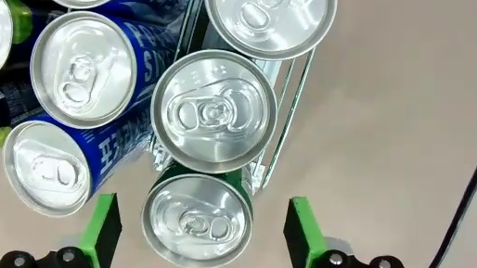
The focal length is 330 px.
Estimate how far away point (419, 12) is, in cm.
23.9
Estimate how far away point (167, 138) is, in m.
0.14
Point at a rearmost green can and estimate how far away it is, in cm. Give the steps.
Position in the image: (197, 219)
Edges: (142, 221), (251, 221)
Apparent span = 251 - 142 = 109 px
Physical span ≈ 5.2 cm
Distance = focal length × physical span / apparent span = 330 × 5.2 / 109 = 15.7 cm
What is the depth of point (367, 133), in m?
0.27
